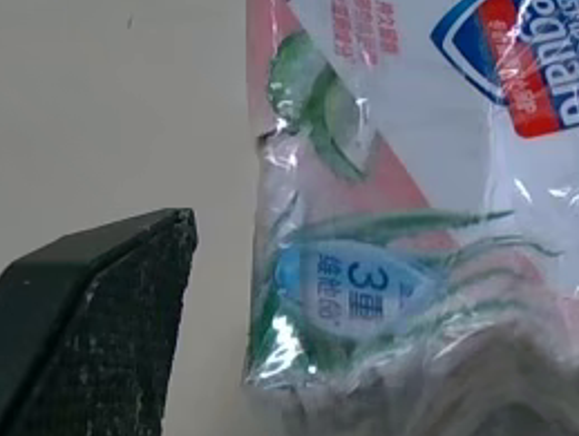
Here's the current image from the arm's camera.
(1) distance camera the point at (260, 139)
Solution: The point at (260, 139) sits about 10.4 cm away.
(2) distance camera the blue shield logo at pixel (553, 39)
Solution: The blue shield logo at pixel (553, 39) sits about 10.5 cm away.
(3) distance camera the point at (287, 401)
Solution: The point at (287, 401) sits about 9.0 cm away.
(4) distance camera the point at (193, 231)
Solution: The point at (193, 231) sits about 11.1 cm away.
(5) distance camera the point at (497, 166)
Solution: The point at (497, 166) sits about 9.9 cm away.
